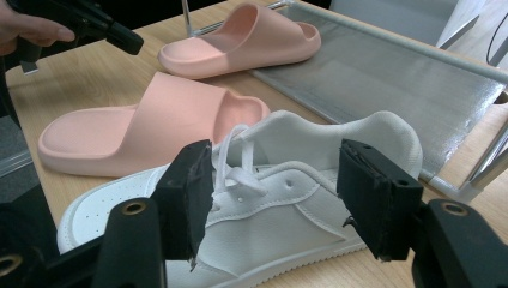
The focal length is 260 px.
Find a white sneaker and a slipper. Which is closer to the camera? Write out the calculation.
White sneaker: at (277, 215), depth: about 16.0 cm
Slipper: at (258, 40), depth: about 37.1 cm
Compare the depths: 16.0 < 37.1
Answer: white sneaker
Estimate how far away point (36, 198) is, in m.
0.339
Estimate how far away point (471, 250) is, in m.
0.054
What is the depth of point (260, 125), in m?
0.184
